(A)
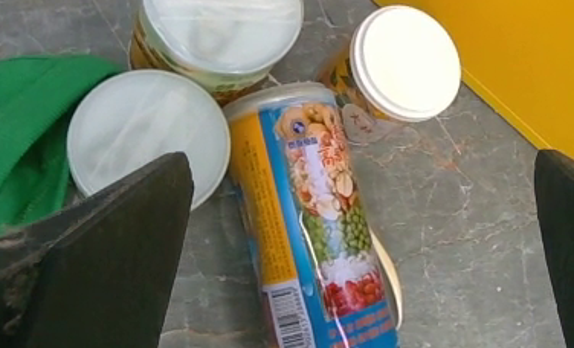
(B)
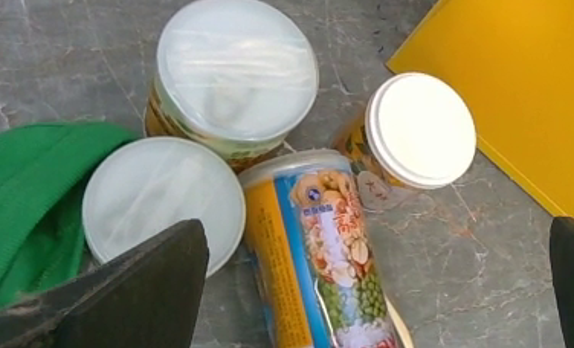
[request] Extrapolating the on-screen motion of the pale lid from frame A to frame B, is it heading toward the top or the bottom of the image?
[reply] The bottom.
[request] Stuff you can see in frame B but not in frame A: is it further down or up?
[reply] Up.
